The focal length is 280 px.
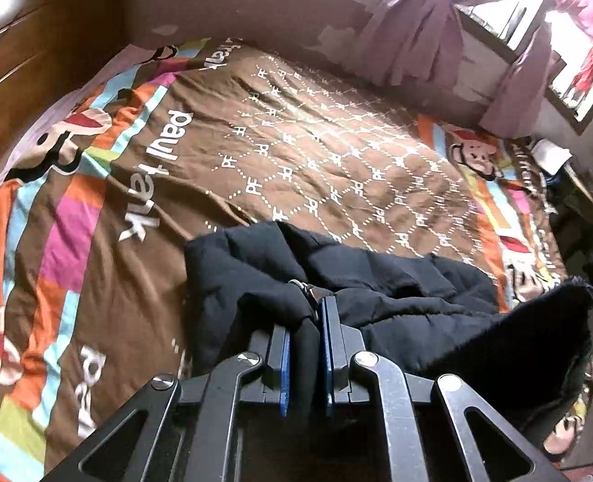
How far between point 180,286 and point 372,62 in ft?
3.33

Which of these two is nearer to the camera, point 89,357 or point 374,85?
point 89,357

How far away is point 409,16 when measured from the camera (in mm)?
701

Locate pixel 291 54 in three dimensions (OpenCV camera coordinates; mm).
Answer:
(-23, -750, 934)

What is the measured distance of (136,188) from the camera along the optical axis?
0.41 m

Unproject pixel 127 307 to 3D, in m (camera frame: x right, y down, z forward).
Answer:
(-0.233, 0.093, 0.325)

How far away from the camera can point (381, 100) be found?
0.90m

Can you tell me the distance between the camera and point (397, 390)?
63 millimetres

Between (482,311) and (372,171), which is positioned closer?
(482,311)

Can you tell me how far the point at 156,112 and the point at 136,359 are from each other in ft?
1.76

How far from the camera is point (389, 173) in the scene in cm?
59.0

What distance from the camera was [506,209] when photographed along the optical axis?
839mm

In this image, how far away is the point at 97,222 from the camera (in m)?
0.38

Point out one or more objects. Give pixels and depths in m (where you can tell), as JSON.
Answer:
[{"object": "bed", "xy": [302, 145], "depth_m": 0.549}, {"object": "dark padded jacket", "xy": [348, 285]}]

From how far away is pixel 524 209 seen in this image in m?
0.87

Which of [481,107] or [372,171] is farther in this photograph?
[481,107]

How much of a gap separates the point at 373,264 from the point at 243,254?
17.8 cm

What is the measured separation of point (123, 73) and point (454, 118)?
54.42 inches
